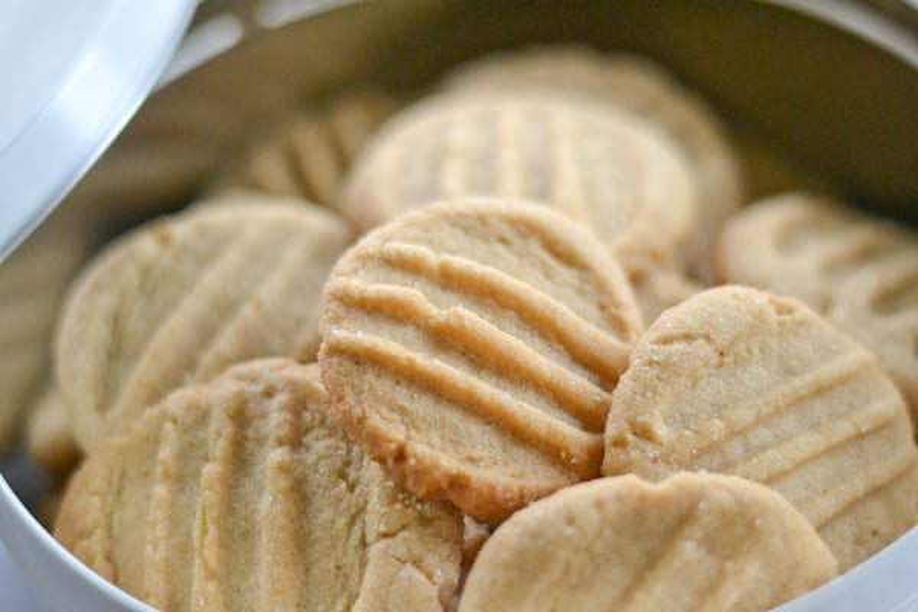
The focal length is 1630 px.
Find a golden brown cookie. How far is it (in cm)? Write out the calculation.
Location: (533, 166)
Opposite edges: (364, 150), (692, 184)
Size in the image = sqrt((692 - 364)^2 + (184 - 150)^2) = 330 px
Actual size: about 5.8 cm
Distance = focal length * actual size / size in the image = 1630 * 5.8 / 330 = 28.6 cm
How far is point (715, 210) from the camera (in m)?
0.307
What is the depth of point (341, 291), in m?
0.233
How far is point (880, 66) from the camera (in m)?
0.290
